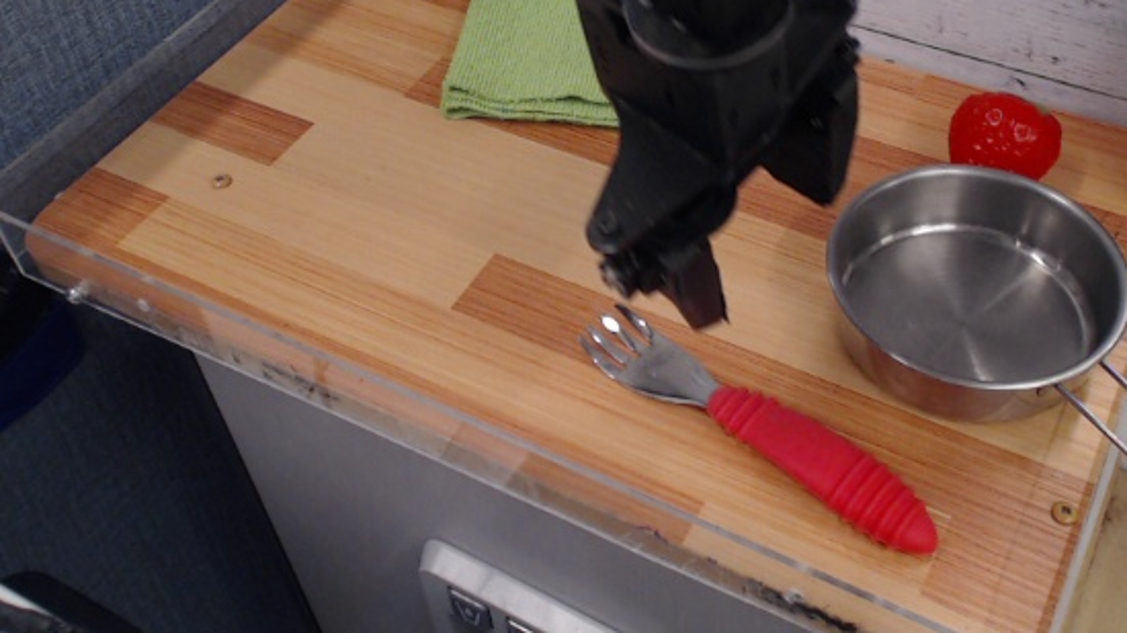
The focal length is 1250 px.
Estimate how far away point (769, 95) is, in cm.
31.8
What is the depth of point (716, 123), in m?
0.307
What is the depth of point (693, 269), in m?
0.329
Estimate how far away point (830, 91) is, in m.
0.346
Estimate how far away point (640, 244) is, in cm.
32.7
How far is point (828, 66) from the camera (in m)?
0.349
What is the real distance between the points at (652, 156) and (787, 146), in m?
0.069
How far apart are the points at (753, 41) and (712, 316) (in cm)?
10.4
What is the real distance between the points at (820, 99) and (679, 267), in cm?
6.6
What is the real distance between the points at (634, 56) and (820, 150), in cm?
8.0
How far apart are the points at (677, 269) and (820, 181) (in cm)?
7.5
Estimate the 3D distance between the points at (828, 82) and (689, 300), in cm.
7.2
